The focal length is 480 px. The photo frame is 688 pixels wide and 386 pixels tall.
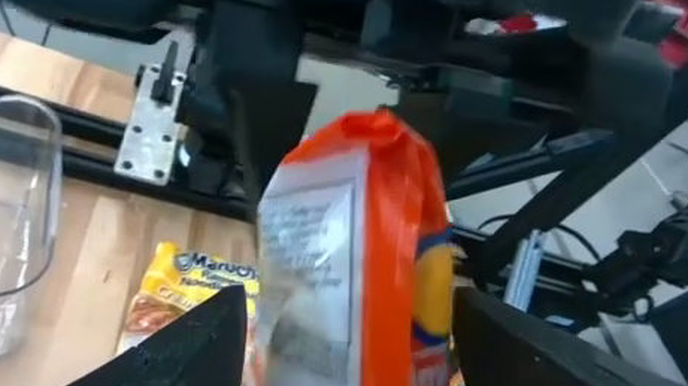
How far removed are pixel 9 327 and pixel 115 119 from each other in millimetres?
245

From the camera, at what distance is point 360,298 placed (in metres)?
0.089

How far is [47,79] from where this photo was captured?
48.9 centimetres

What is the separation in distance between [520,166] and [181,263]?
0.334 metres

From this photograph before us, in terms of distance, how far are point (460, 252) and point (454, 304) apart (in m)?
0.532

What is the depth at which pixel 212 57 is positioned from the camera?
0.373 feet

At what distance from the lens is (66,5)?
9.5cm

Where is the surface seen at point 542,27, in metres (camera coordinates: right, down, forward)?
(0.060, -0.050, 0.155)

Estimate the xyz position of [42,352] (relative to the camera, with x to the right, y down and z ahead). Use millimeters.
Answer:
(-214, 113, 320)

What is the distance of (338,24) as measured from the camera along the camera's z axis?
0.440 ft

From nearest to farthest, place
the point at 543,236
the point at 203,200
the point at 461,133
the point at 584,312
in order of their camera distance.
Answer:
the point at 461,133 → the point at 203,200 → the point at 543,236 → the point at 584,312

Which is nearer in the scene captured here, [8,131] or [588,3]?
[588,3]

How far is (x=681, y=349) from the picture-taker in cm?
219.4

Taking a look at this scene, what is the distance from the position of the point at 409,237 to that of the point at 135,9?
0.242 ft

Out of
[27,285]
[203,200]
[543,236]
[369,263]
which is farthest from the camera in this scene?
[543,236]

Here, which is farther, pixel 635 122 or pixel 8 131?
pixel 8 131

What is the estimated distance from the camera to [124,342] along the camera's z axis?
1.108ft

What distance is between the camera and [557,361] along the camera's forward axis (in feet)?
0.232

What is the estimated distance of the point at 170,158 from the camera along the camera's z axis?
471mm

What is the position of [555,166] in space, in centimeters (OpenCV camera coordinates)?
(20.5, -2.5, 49.0)

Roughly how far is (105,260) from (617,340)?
7.942 ft

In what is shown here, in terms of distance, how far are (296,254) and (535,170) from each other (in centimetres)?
43.8

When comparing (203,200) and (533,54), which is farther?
(203,200)
